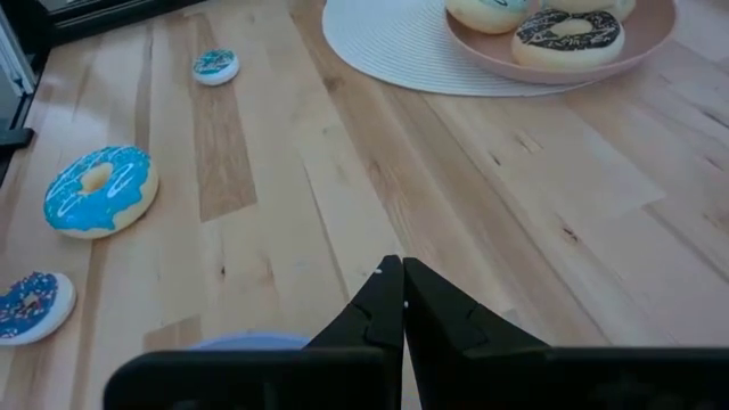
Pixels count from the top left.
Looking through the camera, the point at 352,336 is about 6.2 cm away.
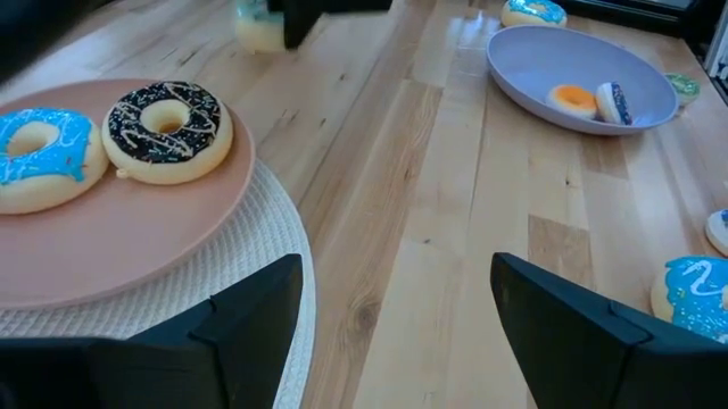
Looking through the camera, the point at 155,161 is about 22.9 cm away.
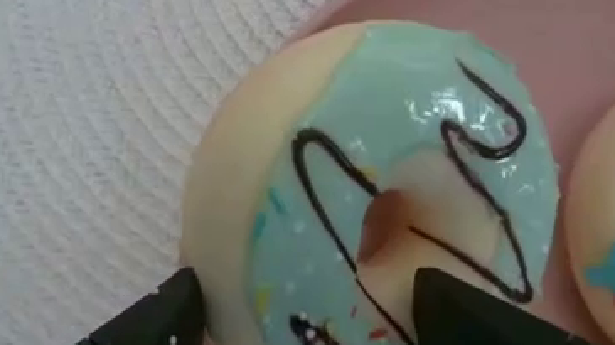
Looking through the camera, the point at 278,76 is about 9.9 cm away.
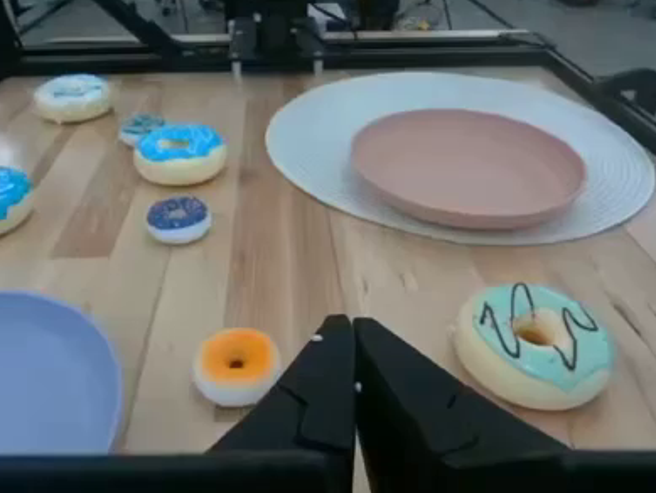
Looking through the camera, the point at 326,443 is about 6.0 cm away.
